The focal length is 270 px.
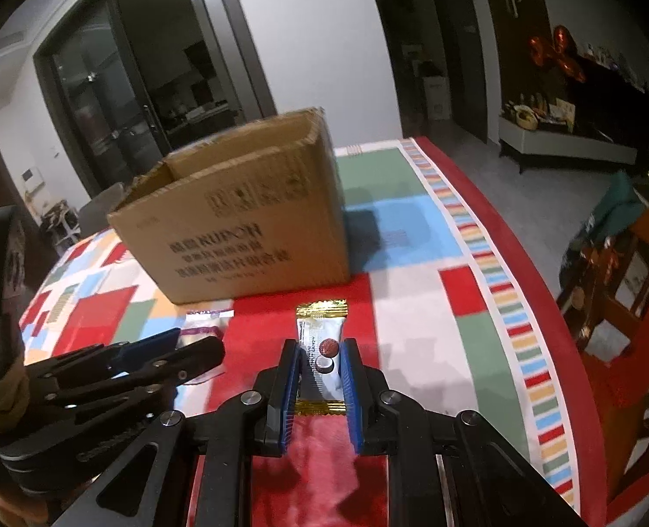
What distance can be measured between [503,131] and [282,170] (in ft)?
7.82

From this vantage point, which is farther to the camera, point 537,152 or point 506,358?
point 537,152

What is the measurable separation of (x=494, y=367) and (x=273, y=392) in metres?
0.18

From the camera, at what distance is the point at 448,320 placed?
0.21 m

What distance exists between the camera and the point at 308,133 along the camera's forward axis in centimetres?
29.6

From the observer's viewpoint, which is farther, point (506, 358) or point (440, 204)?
point (440, 204)

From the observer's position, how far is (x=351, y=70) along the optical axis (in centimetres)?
101.9

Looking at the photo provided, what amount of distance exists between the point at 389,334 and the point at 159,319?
284 millimetres

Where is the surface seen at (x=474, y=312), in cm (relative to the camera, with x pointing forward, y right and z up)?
(21.2, 13.5, -4.2)

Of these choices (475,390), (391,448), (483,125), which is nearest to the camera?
(391,448)

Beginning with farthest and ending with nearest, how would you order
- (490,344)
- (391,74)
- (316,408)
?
(391,74) → (490,344) → (316,408)

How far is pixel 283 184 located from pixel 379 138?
4.116 ft

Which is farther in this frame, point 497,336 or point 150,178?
point 150,178

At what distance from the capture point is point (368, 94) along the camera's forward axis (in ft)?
3.60

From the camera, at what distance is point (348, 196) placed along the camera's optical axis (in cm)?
40.2

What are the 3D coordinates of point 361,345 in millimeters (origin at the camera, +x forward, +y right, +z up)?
(219, 32, -69)

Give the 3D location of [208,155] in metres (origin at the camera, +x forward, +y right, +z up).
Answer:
(0.312, -0.151, 0.145)

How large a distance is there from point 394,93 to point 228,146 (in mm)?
1133

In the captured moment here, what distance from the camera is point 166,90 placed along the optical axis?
105.13 inches

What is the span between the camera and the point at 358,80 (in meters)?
1.05

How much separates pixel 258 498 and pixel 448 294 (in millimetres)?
239

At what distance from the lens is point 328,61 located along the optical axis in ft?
3.25

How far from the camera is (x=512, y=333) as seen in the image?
0.607ft
